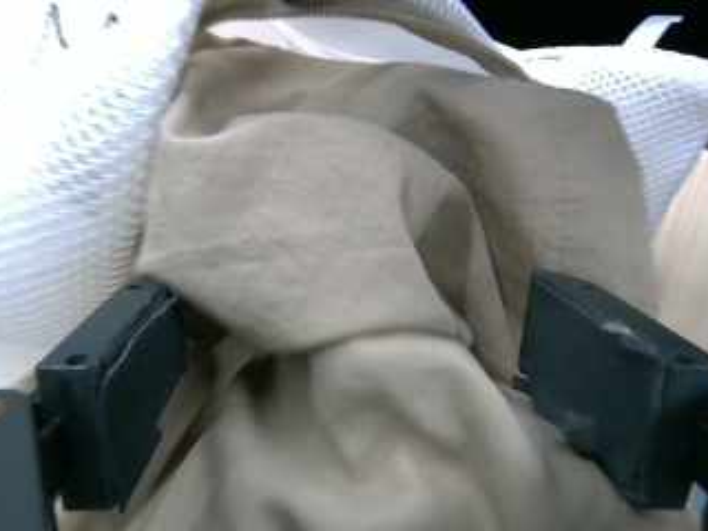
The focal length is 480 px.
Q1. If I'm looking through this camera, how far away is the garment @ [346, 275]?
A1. 82 millimeters

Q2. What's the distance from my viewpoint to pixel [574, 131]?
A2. 96 millimeters

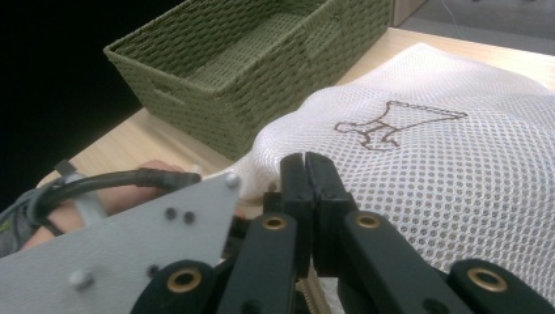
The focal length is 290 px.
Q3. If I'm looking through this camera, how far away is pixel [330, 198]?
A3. 78 millimeters

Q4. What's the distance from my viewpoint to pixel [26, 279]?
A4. 84 millimeters

